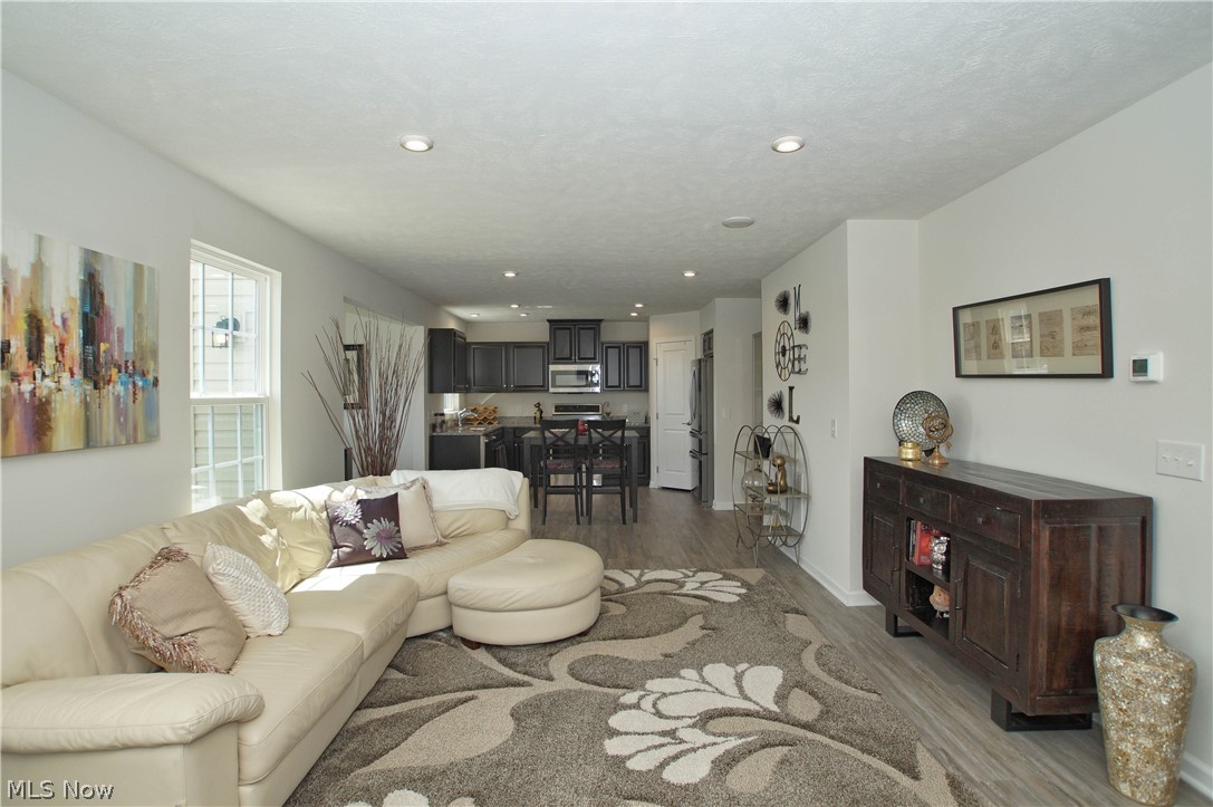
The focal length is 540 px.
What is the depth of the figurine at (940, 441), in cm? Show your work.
Opposite edges: (935, 413), (943, 466)
True span ≈ 29.0 cm
Apparent span = √((943 - 935)² + (466 - 413)²) = 54 px
Distance = focal length · true span / apparent span = 540 · 29.0 / 54 = 290.0 cm
